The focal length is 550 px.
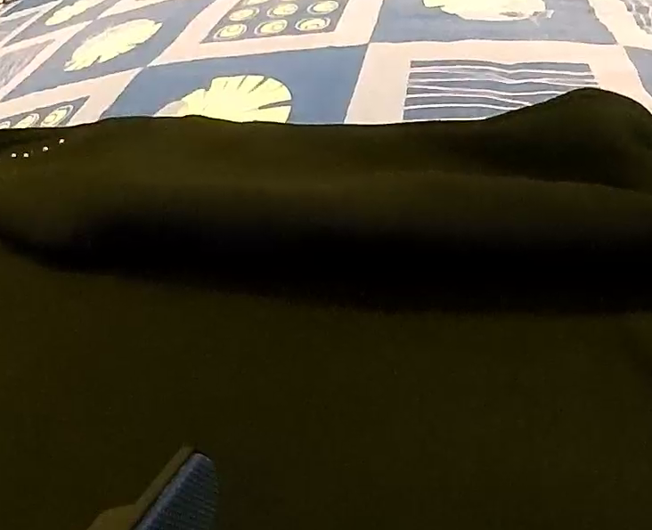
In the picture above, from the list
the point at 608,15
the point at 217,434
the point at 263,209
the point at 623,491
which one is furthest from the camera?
the point at 608,15

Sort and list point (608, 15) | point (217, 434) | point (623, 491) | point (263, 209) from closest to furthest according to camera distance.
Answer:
point (623, 491), point (217, 434), point (263, 209), point (608, 15)

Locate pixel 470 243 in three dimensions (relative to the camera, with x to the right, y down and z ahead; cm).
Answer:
(6.0, -0.9, 22.5)

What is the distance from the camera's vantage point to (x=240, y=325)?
0.786 ft

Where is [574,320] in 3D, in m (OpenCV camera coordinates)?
(0.103, 0.023, 0.213)

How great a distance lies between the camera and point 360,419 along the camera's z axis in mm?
200

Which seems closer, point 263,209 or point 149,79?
point 263,209

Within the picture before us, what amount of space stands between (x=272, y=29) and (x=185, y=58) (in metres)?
0.095

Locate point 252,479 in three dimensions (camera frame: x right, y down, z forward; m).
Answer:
(-0.029, 0.078, 0.191)

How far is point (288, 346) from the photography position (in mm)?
228

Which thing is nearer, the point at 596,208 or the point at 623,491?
the point at 623,491

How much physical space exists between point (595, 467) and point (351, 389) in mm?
97

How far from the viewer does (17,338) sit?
0.836 ft

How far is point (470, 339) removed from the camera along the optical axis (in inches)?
8.50

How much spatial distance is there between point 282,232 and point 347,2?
43.7 cm

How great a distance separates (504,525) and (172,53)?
0.541 meters

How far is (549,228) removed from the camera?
8.54 inches

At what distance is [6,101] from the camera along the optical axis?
1.872 feet

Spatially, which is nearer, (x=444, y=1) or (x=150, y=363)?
(x=150, y=363)

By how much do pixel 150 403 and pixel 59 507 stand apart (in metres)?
0.061

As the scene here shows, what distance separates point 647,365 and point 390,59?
0.341m

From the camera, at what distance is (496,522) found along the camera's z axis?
16.3 cm

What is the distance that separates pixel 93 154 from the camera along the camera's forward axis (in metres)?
0.363
